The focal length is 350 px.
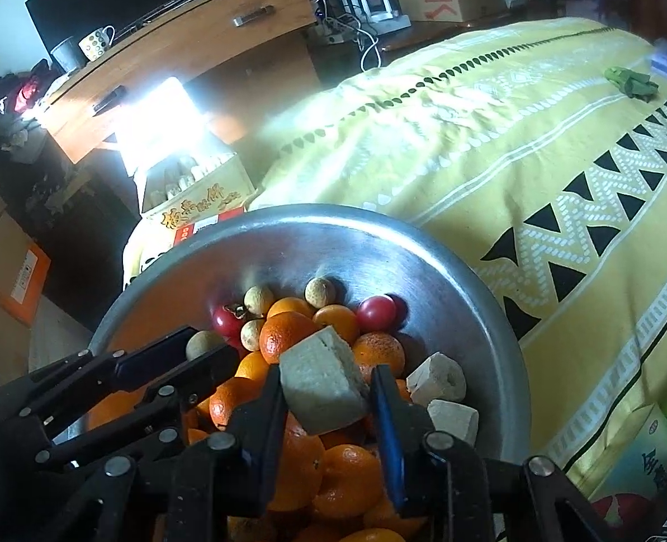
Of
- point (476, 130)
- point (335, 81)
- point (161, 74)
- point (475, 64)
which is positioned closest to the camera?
point (476, 130)

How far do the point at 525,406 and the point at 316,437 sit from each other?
107 mm

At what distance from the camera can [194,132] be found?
44.9 centimetres

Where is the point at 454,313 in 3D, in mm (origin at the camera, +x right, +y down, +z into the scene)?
(75, 25, 203)

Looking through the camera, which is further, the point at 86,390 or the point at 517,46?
the point at 517,46

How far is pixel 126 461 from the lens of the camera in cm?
6.2

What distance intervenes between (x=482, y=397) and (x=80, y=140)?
998 mm

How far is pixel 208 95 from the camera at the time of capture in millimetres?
909

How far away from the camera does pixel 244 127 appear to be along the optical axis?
104.0 centimetres

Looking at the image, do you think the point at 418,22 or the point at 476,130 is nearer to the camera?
the point at 476,130

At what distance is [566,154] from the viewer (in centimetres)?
32.4

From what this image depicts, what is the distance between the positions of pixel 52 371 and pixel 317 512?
16.5 centimetres

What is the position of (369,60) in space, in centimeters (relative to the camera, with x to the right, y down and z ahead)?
(13.2, -76.1, 106.6)

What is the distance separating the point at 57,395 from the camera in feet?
0.374

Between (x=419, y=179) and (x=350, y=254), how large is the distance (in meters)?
0.153

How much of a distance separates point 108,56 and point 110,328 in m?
0.902

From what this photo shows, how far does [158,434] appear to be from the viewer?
9.9 centimetres

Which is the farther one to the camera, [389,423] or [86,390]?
[86,390]

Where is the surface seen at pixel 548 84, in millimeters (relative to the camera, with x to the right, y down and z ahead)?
(351, -311, 420)

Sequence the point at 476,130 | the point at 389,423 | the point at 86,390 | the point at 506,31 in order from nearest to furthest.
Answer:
the point at 389,423, the point at 86,390, the point at 476,130, the point at 506,31

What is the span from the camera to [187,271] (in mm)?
255

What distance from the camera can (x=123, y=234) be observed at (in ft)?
3.312

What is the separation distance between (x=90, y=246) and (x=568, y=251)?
4.092 feet
